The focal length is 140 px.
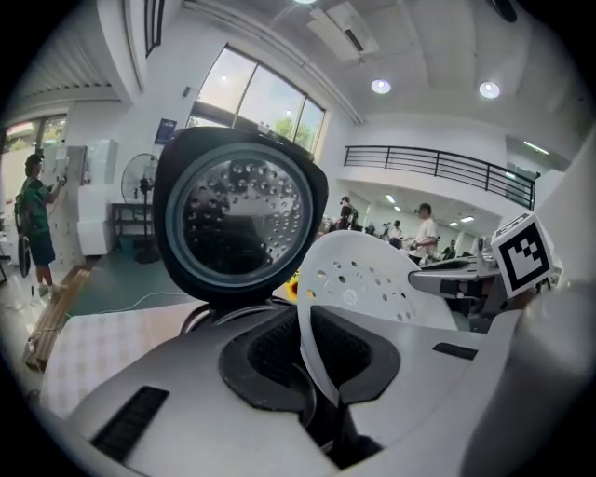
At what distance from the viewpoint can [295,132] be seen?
3.375 meters

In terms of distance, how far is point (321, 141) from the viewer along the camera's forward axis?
3.797 m

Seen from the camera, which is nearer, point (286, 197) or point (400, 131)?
point (286, 197)

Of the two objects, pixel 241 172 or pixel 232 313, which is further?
pixel 232 313

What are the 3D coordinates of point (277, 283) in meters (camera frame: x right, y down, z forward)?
(-0.053, 0.095, 0.280)

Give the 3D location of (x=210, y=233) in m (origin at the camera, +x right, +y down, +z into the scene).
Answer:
(-0.130, -0.006, 0.180)

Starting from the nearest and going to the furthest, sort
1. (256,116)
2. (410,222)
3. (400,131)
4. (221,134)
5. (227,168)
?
(221,134) < (227,168) < (256,116) < (400,131) < (410,222)

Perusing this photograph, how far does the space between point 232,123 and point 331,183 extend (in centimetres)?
344.5

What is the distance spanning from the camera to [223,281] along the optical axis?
0.210m

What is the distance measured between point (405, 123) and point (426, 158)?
138.5cm

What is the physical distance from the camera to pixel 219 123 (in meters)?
2.110

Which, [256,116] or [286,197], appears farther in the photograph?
[256,116]

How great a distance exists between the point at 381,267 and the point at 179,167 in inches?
9.98

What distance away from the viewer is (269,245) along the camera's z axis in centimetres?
25.0

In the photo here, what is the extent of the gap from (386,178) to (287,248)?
15.035 ft

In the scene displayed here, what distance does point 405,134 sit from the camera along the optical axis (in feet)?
10.322

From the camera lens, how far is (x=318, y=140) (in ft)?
12.685

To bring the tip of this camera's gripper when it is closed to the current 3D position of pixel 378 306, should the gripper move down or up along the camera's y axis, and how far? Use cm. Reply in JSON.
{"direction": "down", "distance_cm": 2.2}

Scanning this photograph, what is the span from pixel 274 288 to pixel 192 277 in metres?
0.157

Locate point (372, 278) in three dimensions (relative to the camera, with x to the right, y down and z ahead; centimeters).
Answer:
(7.8, 4.6, 14.7)

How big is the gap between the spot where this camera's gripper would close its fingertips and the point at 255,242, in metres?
0.156

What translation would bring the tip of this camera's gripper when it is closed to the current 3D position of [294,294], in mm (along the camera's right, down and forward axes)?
(-35, 136, 336)

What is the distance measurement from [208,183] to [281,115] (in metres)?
4.104

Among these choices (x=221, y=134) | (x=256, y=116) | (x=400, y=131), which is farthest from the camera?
(x=400, y=131)

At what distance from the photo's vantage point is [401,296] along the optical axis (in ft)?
0.458

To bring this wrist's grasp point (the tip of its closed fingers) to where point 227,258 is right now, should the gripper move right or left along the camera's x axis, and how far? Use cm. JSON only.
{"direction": "left", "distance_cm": 12.8}

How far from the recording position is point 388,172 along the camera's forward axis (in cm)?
361.6
